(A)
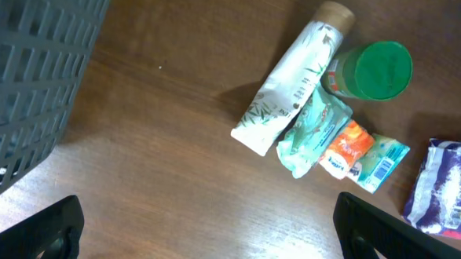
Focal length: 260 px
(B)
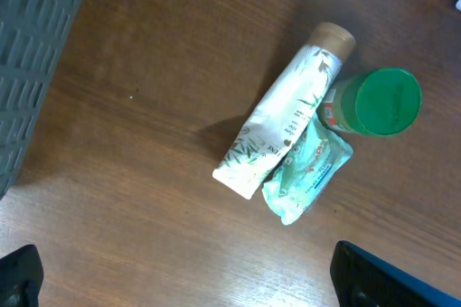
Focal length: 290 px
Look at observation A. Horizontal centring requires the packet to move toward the left.
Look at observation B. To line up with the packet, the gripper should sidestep right.
